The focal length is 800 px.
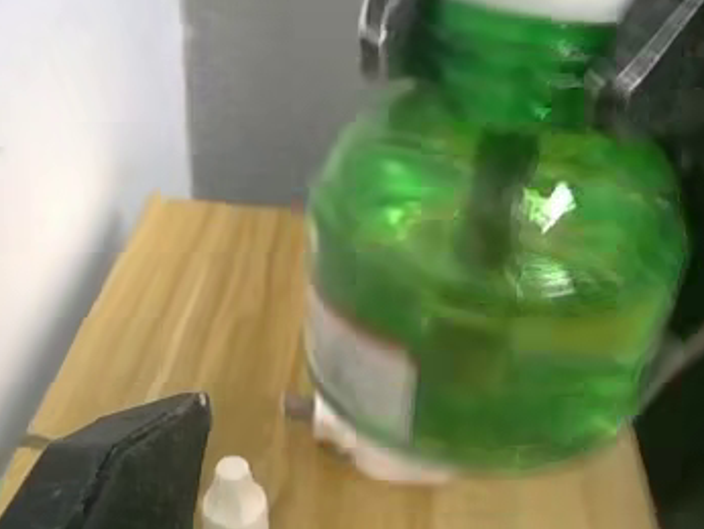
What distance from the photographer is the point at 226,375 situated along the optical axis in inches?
15.83

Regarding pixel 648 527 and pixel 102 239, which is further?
pixel 102 239

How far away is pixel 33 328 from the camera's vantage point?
431 millimetres

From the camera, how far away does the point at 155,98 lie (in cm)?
62.3

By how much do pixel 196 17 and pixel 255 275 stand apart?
28.3 cm

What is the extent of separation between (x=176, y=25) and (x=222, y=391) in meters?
0.377

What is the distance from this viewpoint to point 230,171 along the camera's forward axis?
28.97 inches

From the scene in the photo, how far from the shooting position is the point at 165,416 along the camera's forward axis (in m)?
0.090

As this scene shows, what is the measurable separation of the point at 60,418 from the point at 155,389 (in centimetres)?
4.4

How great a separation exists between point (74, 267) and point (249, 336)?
122 millimetres

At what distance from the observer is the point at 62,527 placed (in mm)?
66

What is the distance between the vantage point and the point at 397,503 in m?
0.348

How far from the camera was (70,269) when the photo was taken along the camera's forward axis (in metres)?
0.472

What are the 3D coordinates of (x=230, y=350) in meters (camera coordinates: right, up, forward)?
(-0.062, -0.045, 0.418)

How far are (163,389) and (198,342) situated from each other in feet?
0.125

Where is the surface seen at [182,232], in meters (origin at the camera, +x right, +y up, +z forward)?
(-0.103, 0.018, 0.506)

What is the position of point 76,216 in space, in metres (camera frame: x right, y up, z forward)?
(-0.157, 0.026, 0.479)

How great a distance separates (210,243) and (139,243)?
0.041 metres

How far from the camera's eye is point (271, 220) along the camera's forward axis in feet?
1.736
